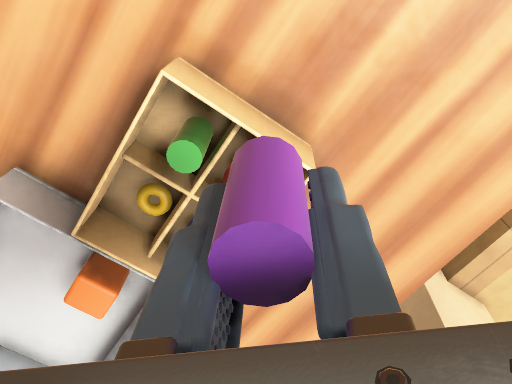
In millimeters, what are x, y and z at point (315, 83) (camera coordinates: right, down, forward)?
(43, -79, 295)

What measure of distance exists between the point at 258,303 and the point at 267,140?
57 millimetres

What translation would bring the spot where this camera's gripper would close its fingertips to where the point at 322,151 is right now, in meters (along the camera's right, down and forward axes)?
(0.045, -0.038, 0.167)

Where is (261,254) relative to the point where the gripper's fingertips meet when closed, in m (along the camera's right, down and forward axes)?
(-0.006, 0.009, -0.057)

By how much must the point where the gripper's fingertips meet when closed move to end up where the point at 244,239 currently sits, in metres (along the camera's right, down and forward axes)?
(-0.010, 0.005, -0.059)

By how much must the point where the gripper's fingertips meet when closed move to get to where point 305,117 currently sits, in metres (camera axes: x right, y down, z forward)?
(0.031, -0.062, 0.154)

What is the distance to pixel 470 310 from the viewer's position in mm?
1232

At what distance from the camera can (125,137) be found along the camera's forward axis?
269 millimetres

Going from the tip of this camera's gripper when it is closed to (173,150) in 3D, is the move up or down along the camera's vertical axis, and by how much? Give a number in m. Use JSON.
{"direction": "up", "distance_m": 0.033}

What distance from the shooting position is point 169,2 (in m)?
0.274

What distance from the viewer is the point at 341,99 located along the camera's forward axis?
30.0cm

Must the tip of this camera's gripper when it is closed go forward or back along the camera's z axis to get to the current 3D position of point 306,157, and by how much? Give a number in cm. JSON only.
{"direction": "forward", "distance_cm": 13.1}

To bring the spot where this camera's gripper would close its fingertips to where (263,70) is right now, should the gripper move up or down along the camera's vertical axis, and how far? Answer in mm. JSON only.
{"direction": "up", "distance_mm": 94}

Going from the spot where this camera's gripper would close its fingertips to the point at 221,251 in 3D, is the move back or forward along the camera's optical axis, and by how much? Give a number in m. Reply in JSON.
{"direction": "back", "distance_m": 0.057}

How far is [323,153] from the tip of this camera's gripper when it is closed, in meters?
0.177

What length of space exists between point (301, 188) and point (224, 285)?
0.037 meters

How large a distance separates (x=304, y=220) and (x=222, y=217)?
0.021 metres

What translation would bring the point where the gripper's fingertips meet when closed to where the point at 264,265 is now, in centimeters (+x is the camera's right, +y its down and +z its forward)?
(-0.5, 1.2, -5.6)

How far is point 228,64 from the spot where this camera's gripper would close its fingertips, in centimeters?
17.2

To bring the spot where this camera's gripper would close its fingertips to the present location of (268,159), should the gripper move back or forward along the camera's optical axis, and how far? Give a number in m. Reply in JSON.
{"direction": "back", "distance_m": 0.031}
